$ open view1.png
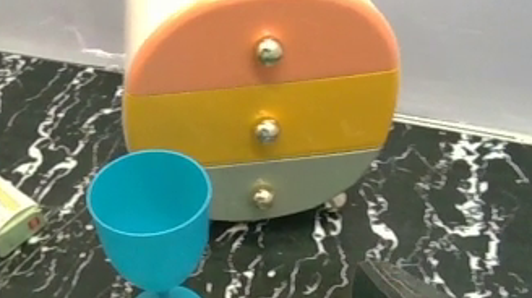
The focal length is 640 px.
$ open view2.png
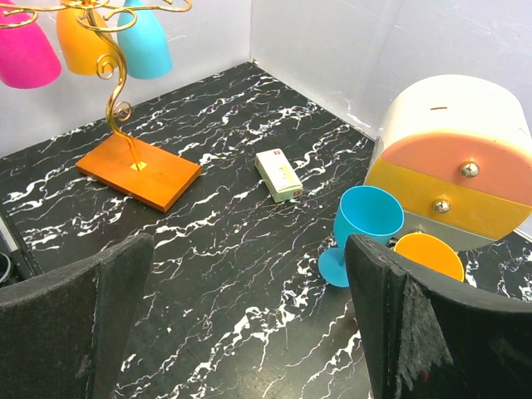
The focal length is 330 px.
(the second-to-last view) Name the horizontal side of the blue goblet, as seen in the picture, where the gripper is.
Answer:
Right.
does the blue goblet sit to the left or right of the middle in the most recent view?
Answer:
Right.
